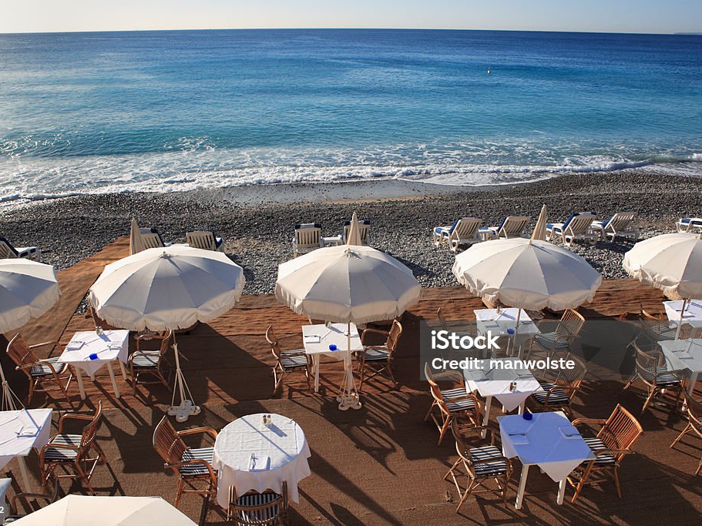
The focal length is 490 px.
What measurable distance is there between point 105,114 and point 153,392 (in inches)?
1641

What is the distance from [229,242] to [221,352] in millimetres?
8378

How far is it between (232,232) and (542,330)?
38.7 feet

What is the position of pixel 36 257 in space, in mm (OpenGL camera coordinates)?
(-8794, 151, -13502)

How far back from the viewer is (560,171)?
27608 mm

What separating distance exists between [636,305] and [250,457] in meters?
8.65

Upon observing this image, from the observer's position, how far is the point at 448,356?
8.53m

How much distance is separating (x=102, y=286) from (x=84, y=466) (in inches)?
85.4

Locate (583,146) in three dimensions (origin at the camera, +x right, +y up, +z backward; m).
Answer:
(15.62, 7.81, -33.05)

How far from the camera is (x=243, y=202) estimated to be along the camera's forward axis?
2220 cm

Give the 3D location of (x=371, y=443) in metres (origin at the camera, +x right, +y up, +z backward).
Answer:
(0.26, -2.37, -6.38)

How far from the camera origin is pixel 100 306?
19.1 feet

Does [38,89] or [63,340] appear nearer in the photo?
[63,340]

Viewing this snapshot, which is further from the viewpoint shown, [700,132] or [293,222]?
[700,132]

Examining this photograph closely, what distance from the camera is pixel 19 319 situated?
19.3 feet

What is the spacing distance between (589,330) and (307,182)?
18.4 metres

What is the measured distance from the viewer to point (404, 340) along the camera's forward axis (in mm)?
8861

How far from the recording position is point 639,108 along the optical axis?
1833 inches

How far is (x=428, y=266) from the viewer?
1247 centimetres

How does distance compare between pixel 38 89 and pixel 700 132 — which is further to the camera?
pixel 38 89

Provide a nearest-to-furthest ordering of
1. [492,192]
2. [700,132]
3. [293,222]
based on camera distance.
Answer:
[293,222] < [492,192] < [700,132]

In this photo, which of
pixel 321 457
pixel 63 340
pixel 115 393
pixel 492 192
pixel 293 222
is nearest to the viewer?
pixel 321 457

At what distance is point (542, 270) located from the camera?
21.1ft
